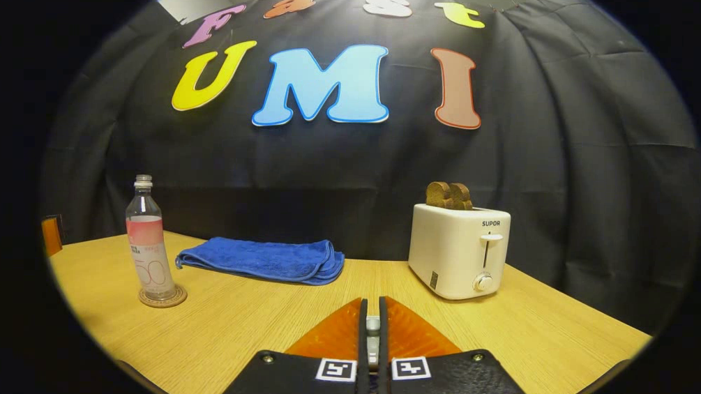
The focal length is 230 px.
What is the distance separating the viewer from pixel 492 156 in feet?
1.712

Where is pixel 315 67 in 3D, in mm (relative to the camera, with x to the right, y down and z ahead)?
(-104, -403, 513)

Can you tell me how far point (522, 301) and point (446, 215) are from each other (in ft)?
0.752

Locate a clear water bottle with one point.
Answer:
[148, 243]

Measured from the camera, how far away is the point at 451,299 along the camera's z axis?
307 millimetres

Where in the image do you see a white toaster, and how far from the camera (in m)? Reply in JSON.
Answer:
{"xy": [459, 249], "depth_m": 0.287}

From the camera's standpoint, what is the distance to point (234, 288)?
0.324 m

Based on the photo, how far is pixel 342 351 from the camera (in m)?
0.077

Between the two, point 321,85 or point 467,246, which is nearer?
point 467,246

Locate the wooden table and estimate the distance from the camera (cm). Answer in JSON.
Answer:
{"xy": [258, 326], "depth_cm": 22.5}

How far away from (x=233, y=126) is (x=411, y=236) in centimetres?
55.3

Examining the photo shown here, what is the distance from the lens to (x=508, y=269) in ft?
1.341

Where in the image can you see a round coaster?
(162, 297)

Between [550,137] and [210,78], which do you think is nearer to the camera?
[550,137]

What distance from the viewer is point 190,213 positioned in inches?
21.56

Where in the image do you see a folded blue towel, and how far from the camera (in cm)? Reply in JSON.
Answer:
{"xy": [268, 260], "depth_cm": 42.2}

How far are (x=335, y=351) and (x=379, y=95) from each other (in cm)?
57.5

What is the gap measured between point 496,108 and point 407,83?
292 mm

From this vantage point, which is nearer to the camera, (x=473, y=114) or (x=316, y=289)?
(x=316, y=289)

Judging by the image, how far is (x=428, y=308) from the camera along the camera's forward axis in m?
0.287

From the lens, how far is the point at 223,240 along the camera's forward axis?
0.511 metres

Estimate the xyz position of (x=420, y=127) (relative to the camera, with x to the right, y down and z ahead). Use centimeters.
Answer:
(17.3, -19.8, 51.6)
